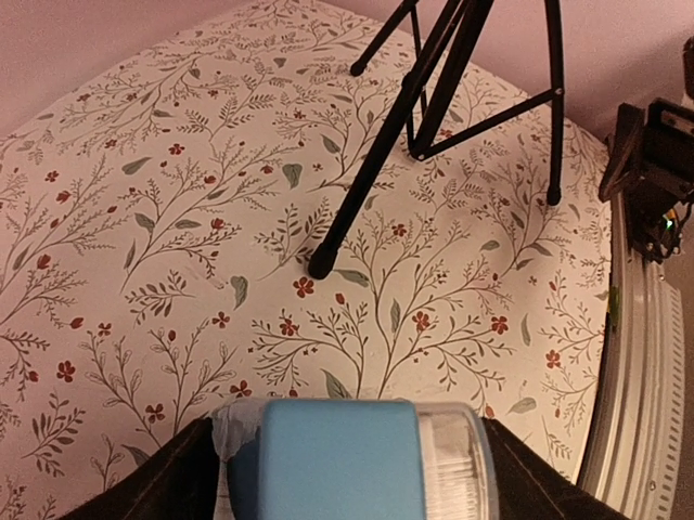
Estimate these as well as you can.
What's the z-distance of pixel (609,25) from the camera? Answer: I'd estimate 43.1 centimeters.
I need to know if pixel (313,368) is closer than 10 centimeters to the camera. Reply YES or NO. Answer: NO
Does pixel (361,174) or pixel (320,283) sit farther from the camera? Answer: Pixel (320,283) is farther.
Depth of pixel (180,173) minus depth of pixel (451,29)? Answer: It's 12.6 centimeters farther away.
Can you estimate how far pixel (478,16) is from pixel (451,29)? Answer: Looks like 7.5 centimeters.
